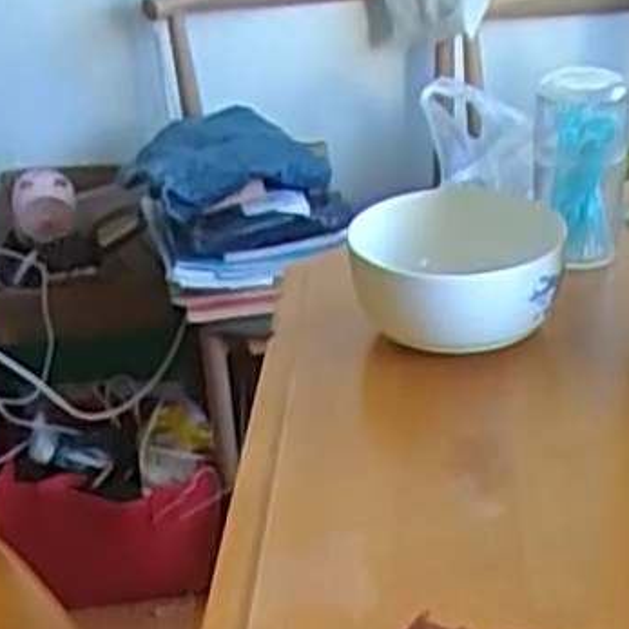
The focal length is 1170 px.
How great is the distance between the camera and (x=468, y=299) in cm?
54.6

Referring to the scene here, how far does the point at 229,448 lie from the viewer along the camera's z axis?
1.590 metres

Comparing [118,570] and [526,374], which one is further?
[118,570]

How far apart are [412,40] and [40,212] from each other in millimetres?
568

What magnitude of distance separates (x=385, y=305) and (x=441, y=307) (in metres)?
0.031

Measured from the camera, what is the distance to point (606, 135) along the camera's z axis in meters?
0.621

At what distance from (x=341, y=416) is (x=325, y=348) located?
0.228ft

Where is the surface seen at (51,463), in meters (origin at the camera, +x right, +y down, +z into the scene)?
(-0.349, 0.200, 1.607)

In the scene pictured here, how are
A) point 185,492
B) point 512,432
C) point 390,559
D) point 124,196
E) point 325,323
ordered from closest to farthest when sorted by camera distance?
1. point 390,559
2. point 512,432
3. point 325,323
4. point 185,492
5. point 124,196

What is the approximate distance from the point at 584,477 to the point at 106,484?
1.183m

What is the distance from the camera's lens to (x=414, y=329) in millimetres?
577

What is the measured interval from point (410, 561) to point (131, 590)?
1.211m

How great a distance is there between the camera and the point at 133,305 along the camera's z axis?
1785 mm

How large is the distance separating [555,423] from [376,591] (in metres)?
0.133

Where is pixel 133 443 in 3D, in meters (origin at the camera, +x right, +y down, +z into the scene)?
(-0.245, 0.176, 1.625)

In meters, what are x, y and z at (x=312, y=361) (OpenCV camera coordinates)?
(-0.001, 0.024, 0.592)

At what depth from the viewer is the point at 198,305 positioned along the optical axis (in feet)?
4.576

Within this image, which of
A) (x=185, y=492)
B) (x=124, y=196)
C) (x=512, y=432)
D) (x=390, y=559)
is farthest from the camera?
(x=124, y=196)

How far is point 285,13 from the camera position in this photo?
60.44 inches

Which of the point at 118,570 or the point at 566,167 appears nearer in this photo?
the point at 566,167

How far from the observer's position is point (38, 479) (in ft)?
5.169

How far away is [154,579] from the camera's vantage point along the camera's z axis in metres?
1.574

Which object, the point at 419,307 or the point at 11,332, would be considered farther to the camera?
the point at 11,332
